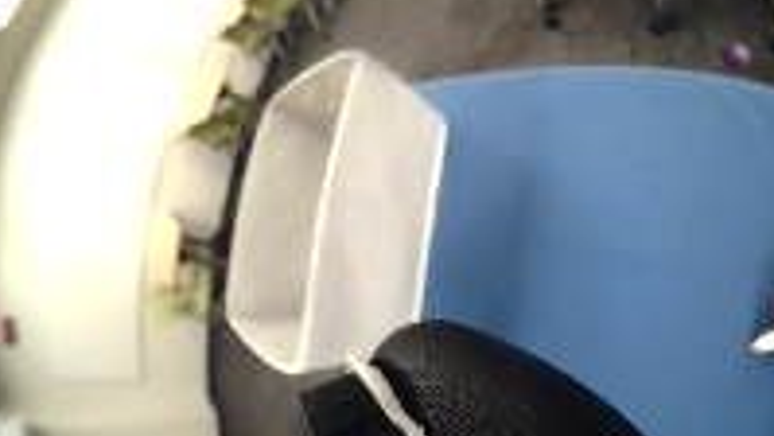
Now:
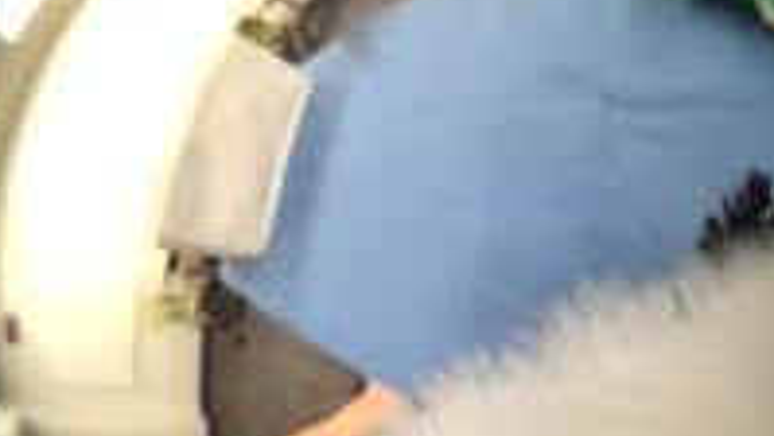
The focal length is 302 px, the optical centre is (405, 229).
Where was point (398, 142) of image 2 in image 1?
[630, 303]
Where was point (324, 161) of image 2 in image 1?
[524, 291]
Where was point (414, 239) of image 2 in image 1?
[643, 401]
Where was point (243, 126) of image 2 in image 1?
[400, 225]
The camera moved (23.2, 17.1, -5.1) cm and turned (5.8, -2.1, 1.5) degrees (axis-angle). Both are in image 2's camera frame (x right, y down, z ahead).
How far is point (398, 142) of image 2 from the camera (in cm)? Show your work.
Match in image 1: (630, 303)
Lens distortion: too large to triangulate
Depth by eye ≈ 27.6 cm
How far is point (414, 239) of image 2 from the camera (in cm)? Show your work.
Match in image 1: (643, 401)
Lens distortion: too large to triangulate
Depth by eye ≈ 23.8 cm
